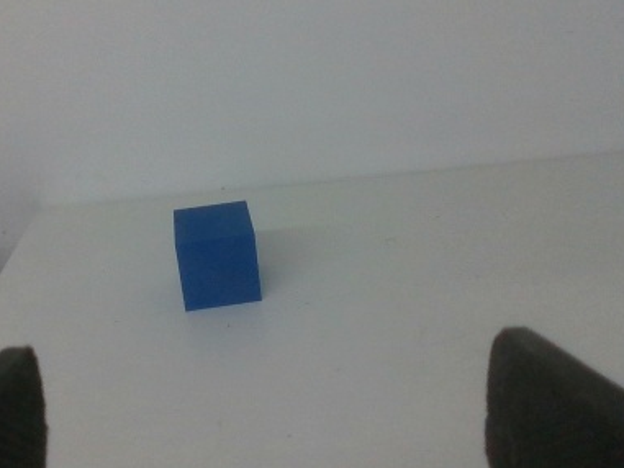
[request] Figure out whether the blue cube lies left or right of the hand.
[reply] Left.
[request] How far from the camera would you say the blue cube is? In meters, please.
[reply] 0.487 metres.
